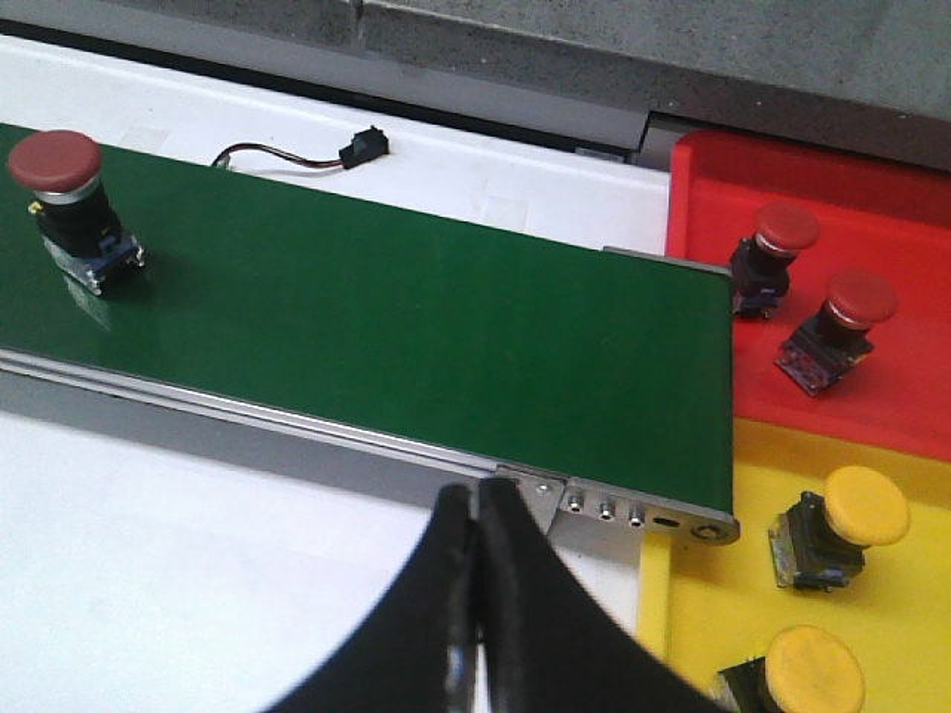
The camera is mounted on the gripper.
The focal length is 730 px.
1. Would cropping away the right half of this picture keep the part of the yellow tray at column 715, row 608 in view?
no
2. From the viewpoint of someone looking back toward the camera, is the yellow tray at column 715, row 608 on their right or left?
left
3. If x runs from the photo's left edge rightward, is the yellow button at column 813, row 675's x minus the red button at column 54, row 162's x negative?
no
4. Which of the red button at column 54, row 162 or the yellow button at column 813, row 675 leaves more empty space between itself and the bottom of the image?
the red button
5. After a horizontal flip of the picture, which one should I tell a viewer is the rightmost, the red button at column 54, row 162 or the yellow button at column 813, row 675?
the red button
